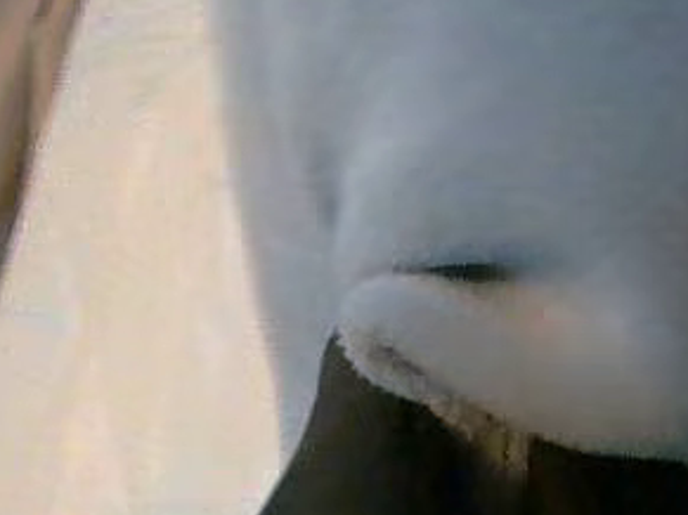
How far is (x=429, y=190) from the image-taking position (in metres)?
0.069

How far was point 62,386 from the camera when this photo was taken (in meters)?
0.430

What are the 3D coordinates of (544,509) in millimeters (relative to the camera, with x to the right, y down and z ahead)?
(13, 16, 62)

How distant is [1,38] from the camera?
62.7cm

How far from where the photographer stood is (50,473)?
0.410 metres

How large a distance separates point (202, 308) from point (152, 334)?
3.5 centimetres

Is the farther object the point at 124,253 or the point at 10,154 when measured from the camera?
the point at 10,154

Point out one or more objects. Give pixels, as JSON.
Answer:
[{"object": "fabric", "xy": [511, 341]}]

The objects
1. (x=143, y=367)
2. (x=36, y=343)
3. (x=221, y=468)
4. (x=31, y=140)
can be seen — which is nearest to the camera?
(x=221, y=468)

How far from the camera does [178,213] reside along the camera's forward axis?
15.65 inches

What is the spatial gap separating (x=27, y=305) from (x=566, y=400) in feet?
1.573

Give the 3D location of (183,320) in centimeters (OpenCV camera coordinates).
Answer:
(-6.0, 2.4, 36.3)

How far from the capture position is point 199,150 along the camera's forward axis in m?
0.403

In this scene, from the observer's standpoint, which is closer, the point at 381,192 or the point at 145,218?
the point at 381,192

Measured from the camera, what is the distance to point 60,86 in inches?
23.76

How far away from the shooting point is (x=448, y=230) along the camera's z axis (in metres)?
0.068

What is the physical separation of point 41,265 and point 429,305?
0.473 metres
